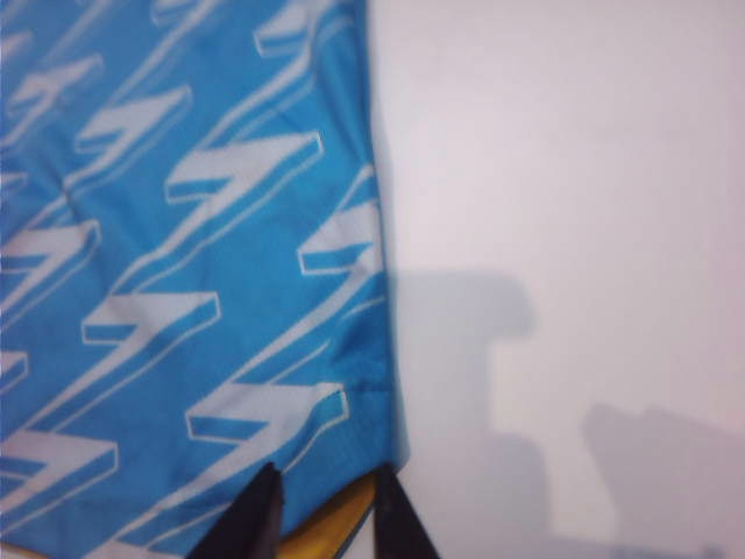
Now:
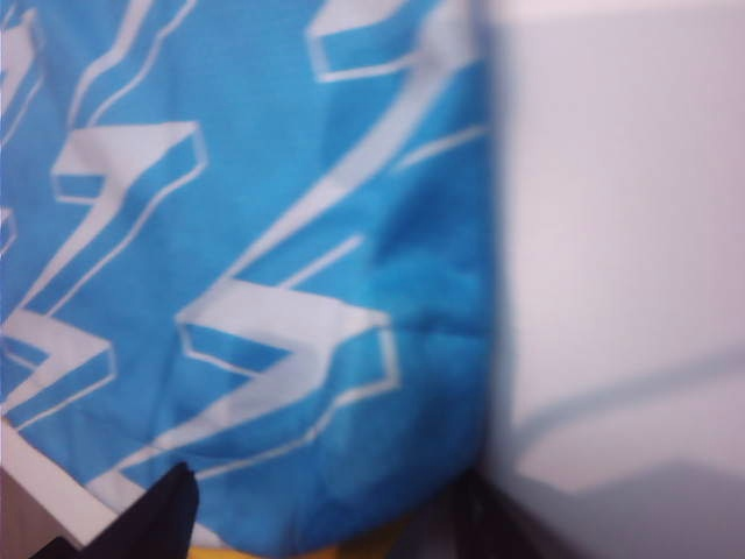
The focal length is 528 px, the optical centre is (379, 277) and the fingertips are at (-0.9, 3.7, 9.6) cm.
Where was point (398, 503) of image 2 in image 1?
[349, 475]
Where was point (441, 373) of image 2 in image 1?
[369, 410]
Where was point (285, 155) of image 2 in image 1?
[275, 310]
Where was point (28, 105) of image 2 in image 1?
[67, 278]
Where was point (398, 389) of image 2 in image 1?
[349, 418]
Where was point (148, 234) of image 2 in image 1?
[167, 362]
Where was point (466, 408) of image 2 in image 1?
[382, 427]
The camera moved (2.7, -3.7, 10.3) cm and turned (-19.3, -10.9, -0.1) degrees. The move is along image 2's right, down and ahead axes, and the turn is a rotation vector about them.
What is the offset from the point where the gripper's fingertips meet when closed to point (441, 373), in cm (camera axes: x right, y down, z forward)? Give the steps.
Match in image 1: (369, 410)
Lens distortion: small
Corrected for the turn = (369, 410) rotated by (19.3, 10.9, 0.1) degrees = (470, 229)
Disparity in y = 229 − 373 = -144 px
Pixels from centre = 229 − 277 = -48 px
Depth = (focal length × move down − pixels from centre × move ahead) / disparity = (528 × (-3.7) − (-48) × 10.3) / (-144) = (-1953.6 − (-494.4)) / (-144) = -1459.2 / (-144) = 10.1 cm
Right of the camera = (x − centre x) × depth / focal length = (441 − 379) × 10.1 / 528 = 1.2 cm
Down from the camera = (y − centre y) × depth / focal length = (373 − 277) × 10.1 / 528 = 1.8 cm
From the fingertips = (right, down, depth) − fingertips = (1.2, 1.8, 10.1) − (-0.9, 3.7, 9.6) = (2.1, -1.9, 0.5) cm
Between the fingers? maybe
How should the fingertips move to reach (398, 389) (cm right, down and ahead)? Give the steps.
Match in image 1: (349, 418)
Lens distortion: small
Corrected for the turn = (349, 418) rotated by (19.3, 10.9, 0.1) degrees = (450, 237)
Disparity in y = 237 − 389 = -152 px
Pixels from centre = 237 − 277 = -40 px
Depth = (focal length × move down − pixels from centre × move ahead) / disparity = (528 × (-3.7) − (-40) × 10.3) / (-152) = (-1953.6 − (-412)) / (-152) = -1541.6 / (-152) = 10.1 cm
Right of the camera = (x − centre x) × depth / focal length = (398 − 379) × 10.1 / 528 = 0.4 cm
Down from the camera = (y − centre y) × depth / focal length = (389 − 277) × 10.1 / 528 = 2.1 cm
From the fingertips = (right, down, depth) − fingertips = (0.4, 2.1, 10.1) − (-0.9, 3.7, 9.6) = (1.3, -1.6, 0.5) cm
Between the fingers? maybe
